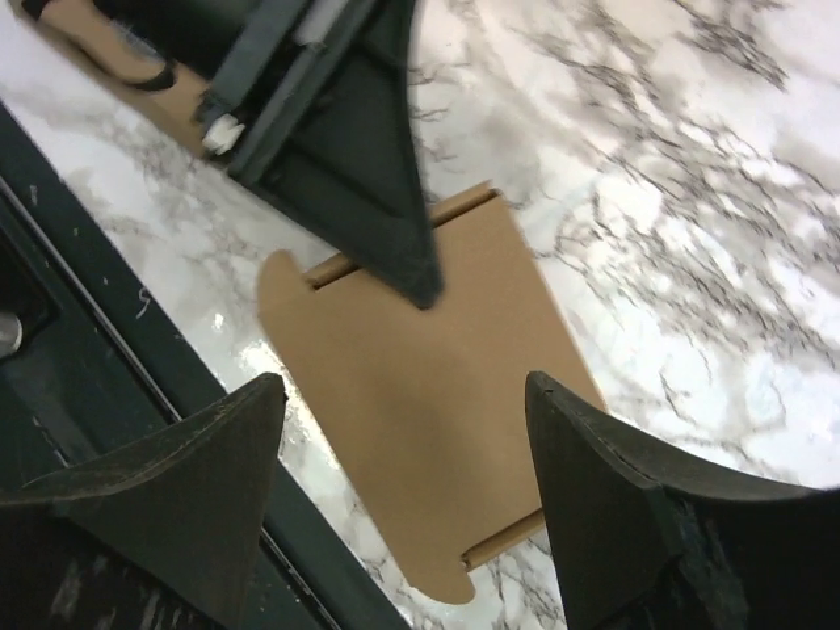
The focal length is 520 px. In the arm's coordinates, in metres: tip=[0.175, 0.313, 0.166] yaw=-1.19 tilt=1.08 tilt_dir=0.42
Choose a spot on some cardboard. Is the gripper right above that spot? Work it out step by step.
Cardboard: pixel (412, 393)
Where the gripper would land: (418, 396)
Gap right in the picture ≈ -0.001 m
Gap up in the picture ≈ 0.002 m
Picture right, in the arm's axes = (cos(yaw), sin(yaw)) = (cos(-1.19), sin(-1.19)) = (0.372, -0.928)
Picture up, in the arm's axes = (-sin(yaw), cos(yaw)) = (0.928, 0.372)
Move = gap right · picture right + gap up · picture up = -0.001 · (0.372, -0.928) + 0.002 · (0.928, 0.372) = (0.001, 0.002) m
Goal = tip + move = (0.175, 0.313) + (0.001, 0.002) = (0.176, 0.315) m
Distance to move = √(0.001² + 0.002²) = 0.002 m
Lined up (within 0.02 m)? 0.002 < 0.02, so yes
